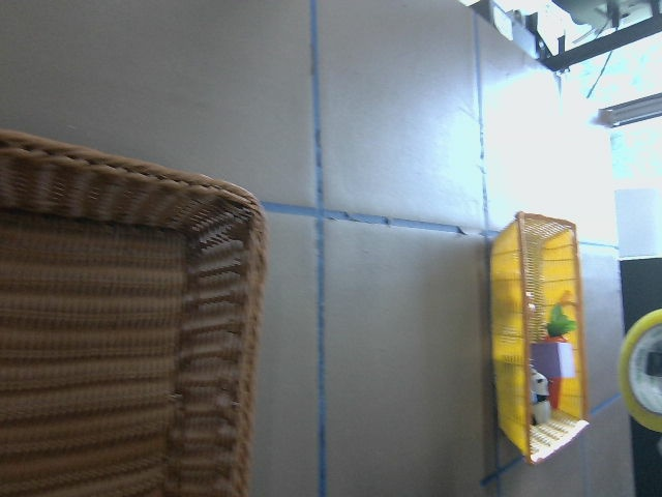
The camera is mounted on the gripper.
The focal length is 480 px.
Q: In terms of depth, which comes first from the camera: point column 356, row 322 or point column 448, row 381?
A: Point column 356, row 322 is nearer.
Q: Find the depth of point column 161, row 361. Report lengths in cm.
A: It's roughly 39.4 cm from the lens.
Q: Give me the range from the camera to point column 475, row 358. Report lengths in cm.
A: It's 75.7 cm away.
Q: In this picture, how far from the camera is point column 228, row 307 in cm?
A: 39.6 cm or so.
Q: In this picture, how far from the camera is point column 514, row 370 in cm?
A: About 75.3 cm.
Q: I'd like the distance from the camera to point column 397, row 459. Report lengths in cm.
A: About 60.1 cm.
